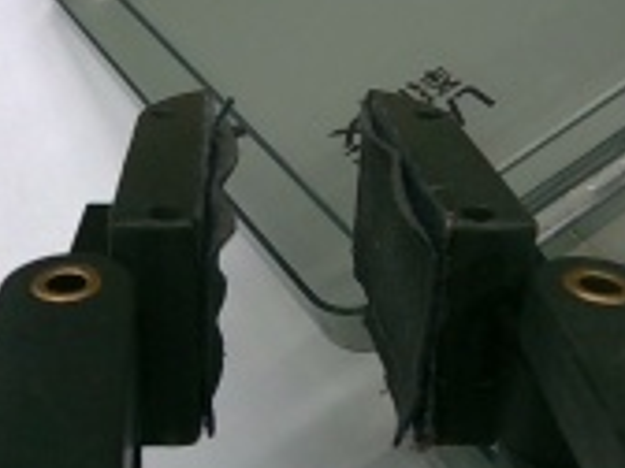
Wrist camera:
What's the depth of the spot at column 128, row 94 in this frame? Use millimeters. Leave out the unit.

179

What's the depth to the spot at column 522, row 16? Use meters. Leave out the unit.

0.166

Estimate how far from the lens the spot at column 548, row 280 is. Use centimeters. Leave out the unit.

7.8

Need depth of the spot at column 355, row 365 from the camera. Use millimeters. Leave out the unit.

141

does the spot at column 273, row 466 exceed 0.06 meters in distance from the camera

yes

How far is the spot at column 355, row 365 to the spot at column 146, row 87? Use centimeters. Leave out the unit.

7.3

